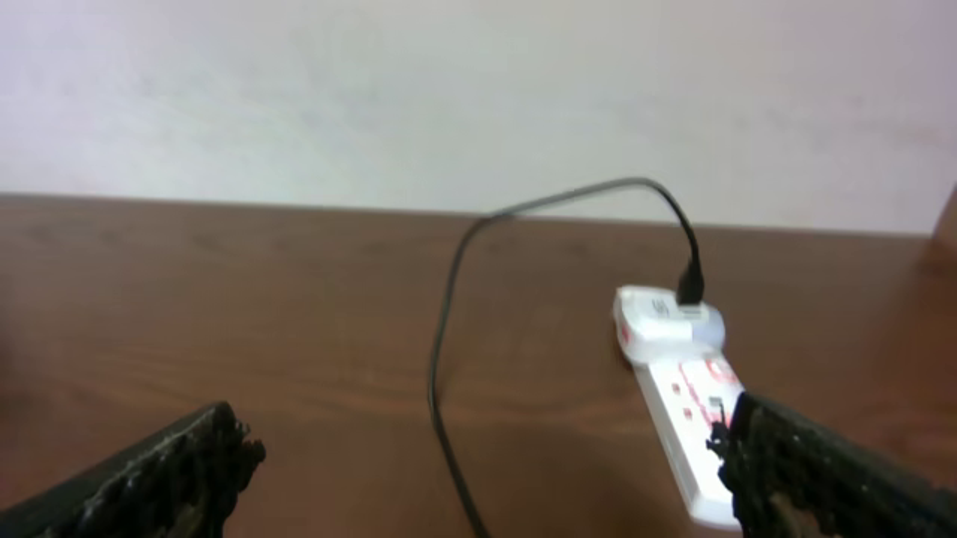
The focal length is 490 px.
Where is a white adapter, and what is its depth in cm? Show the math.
Location: (669, 334)
Endpoints: (653, 419), (739, 384)
Span in the image = √((739 − 653)² + (419 − 384)²) = 93 px
Physical span ≈ 6.5 cm
Depth = focal length × physical span / span in the image = 490 × 6.5 / 93 = 34.2 cm
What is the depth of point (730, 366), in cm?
34.5
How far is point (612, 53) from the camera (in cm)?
53.9
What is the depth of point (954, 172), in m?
0.59
